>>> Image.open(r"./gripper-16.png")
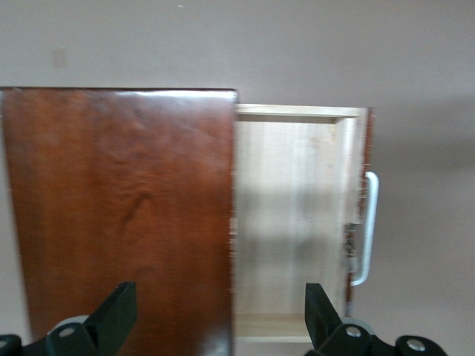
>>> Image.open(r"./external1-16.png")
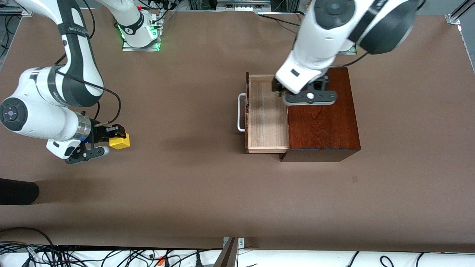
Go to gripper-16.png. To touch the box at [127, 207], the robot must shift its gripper 11.8 cm to the left, 1.7 cm up and 16.3 cm forward.
